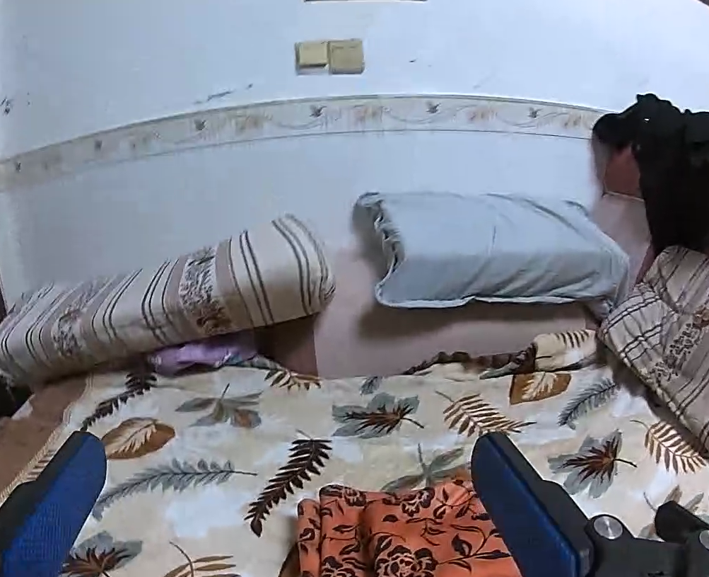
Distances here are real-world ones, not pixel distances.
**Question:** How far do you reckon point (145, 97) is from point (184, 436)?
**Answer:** Approximately 0.868 m.

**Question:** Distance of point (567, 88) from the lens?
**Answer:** 1.062 m from the camera.

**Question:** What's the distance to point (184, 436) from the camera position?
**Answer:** Roughly 0.644 m.

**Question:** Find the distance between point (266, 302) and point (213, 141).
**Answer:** approx 0.536 m

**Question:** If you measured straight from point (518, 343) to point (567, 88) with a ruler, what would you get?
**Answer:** Best guess: 0.769 m.

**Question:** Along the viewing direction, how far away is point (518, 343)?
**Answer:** Depth: 0.877 m.

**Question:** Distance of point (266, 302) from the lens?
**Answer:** Somewhere near 0.736 m.

